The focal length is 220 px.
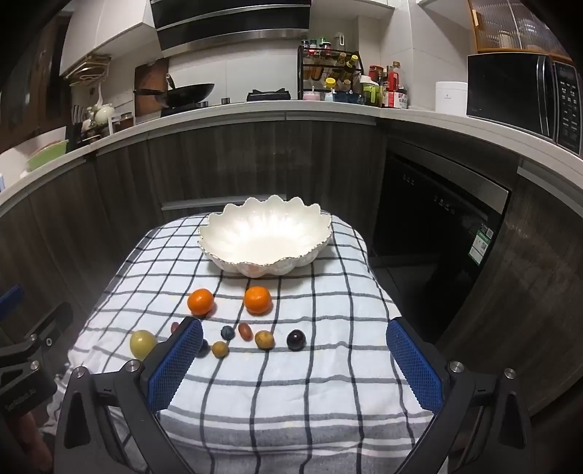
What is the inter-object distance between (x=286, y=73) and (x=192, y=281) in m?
1.285

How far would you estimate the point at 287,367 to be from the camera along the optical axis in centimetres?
26.8

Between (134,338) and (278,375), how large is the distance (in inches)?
8.29

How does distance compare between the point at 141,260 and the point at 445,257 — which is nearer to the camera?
the point at 141,260

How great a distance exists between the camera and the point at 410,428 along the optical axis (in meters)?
0.180

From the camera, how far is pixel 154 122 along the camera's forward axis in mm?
657

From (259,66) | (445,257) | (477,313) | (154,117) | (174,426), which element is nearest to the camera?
(174,426)

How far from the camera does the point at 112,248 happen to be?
940 millimetres

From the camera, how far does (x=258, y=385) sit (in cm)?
24.4

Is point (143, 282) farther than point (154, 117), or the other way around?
point (154, 117)

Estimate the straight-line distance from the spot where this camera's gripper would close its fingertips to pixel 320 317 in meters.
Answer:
0.224

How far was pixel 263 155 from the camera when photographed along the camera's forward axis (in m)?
0.814

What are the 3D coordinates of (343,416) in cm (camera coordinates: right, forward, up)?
(5.6, 20.5, -19.1)

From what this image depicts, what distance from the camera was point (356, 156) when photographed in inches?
32.69

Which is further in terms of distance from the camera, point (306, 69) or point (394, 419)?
point (306, 69)

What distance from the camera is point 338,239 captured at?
52.6 centimetres

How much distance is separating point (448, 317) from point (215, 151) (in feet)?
3.176

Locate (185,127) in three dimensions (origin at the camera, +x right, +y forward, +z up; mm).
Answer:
(-429, 711, 489)

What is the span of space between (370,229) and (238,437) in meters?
1.001

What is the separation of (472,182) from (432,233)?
0.696ft

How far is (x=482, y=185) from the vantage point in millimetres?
329

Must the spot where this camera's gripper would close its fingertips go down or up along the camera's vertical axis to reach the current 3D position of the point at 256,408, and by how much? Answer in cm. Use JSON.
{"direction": "down", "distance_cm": 14.9}

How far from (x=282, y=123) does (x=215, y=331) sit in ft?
2.434

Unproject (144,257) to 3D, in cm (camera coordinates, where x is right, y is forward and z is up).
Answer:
(-37.1, 46.7, -1.5)

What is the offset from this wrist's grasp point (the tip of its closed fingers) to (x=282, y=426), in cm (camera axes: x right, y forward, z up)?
(-1.4, 6.8, -16.2)

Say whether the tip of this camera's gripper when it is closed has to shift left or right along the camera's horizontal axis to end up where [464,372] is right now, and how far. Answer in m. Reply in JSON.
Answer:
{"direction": "right", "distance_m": 0.062}

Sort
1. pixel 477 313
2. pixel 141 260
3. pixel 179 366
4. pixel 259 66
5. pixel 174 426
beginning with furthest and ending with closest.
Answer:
pixel 259 66, pixel 141 260, pixel 477 313, pixel 174 426, pixel 179 366
